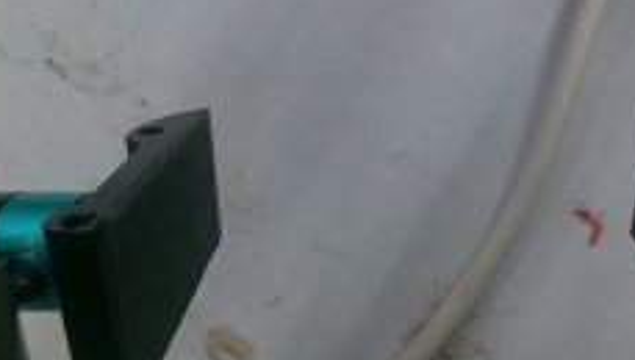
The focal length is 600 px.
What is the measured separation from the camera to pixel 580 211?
166 millimetres

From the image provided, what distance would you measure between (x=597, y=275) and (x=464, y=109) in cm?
6.0

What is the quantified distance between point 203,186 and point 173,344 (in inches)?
3.75

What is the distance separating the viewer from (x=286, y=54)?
0.18 meters

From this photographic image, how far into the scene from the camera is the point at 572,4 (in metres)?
0.17

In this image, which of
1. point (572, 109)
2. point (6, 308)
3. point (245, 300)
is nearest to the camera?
point (6, 308)

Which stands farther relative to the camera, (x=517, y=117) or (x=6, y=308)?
(x=517, y=117)

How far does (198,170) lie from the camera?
0.11 metres

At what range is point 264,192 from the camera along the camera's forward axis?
0.19m

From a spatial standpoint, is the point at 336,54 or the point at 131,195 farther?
the point at 336,54

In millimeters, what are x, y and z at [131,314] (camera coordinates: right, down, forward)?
(-23, 17, 81)

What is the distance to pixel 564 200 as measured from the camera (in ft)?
0.55

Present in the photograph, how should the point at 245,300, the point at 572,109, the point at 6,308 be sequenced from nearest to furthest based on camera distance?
1. the point at 6,308
2. the point at 572,109
3. the point at 245,300

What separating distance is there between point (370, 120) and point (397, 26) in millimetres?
30

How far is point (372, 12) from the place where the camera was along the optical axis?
180mm

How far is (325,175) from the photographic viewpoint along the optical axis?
0.18 m

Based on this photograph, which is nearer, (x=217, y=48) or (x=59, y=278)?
(x=59, y=278)

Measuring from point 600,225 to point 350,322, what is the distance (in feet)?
0.25

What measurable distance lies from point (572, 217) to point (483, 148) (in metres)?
0.03

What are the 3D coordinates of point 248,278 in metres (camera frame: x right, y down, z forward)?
(-0.020, 0.029, 0.186)

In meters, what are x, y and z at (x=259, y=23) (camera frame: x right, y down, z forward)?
(-0.018, -0.049, 0.188)

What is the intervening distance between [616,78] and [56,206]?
14.9 cm

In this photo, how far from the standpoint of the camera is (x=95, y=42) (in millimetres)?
199
